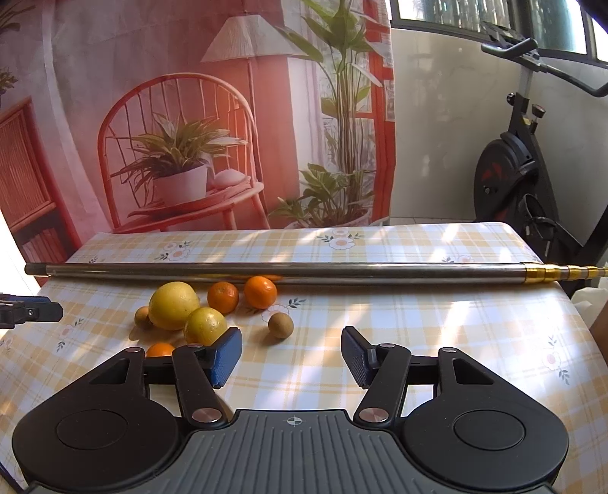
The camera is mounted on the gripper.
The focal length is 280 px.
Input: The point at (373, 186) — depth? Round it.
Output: 92 centimeters
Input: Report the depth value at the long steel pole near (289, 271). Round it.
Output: 34 centimeters
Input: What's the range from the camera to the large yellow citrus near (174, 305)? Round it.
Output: 28 centimeters
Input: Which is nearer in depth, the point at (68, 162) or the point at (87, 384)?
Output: The point at (87, 384)
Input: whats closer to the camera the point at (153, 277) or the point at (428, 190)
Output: The point at (153, 277)
